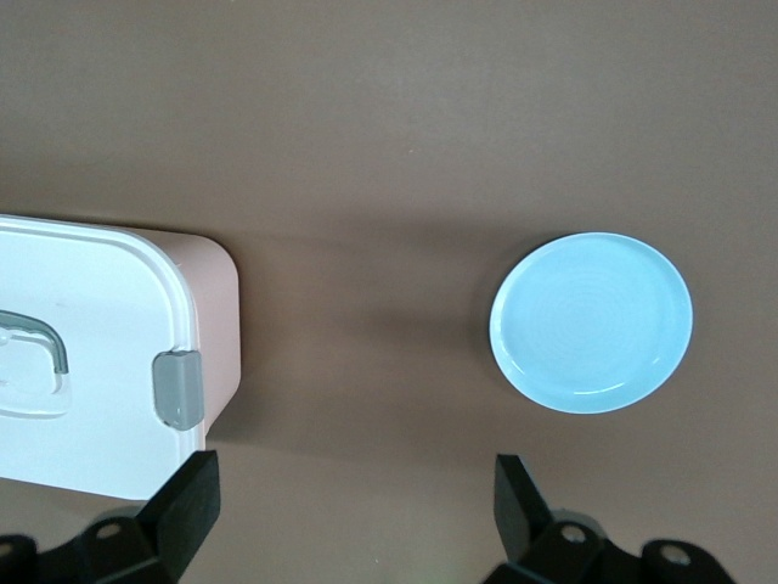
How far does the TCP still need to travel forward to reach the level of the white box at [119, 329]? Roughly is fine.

20 cm

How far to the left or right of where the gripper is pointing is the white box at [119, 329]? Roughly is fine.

left: 20 cm

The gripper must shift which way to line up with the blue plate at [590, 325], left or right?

right

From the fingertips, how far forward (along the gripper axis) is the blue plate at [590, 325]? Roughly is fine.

30 cm

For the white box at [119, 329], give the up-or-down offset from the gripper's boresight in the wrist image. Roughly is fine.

up: 1 cm

